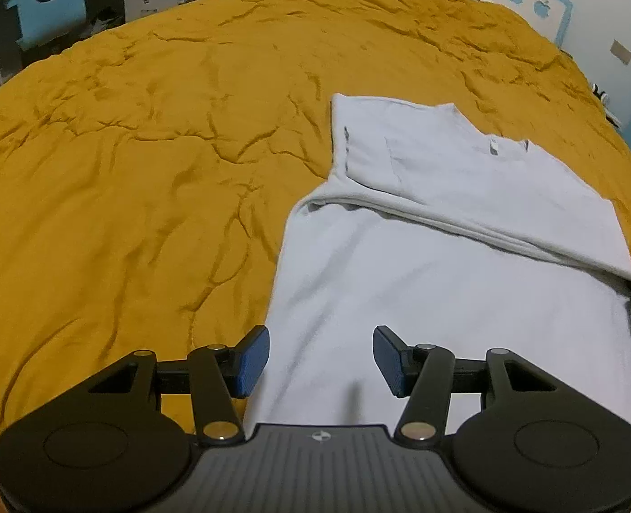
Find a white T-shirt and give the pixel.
(432,312)

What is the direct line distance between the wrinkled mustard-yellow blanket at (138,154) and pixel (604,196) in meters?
0.702 metres

